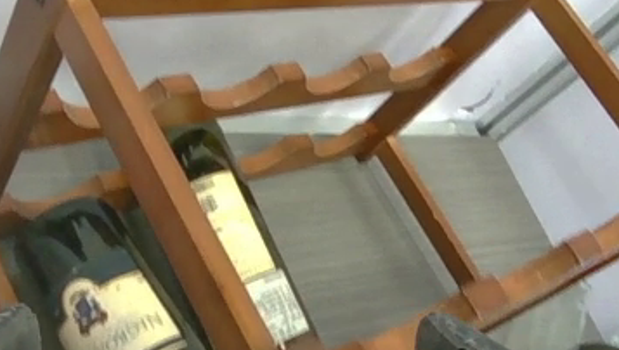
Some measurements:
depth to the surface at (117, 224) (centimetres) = 48.2
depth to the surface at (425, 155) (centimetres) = 84.1
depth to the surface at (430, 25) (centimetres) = 71.7
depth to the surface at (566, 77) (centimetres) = 88.7
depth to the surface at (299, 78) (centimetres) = 53.6
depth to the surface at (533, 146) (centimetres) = 93.2
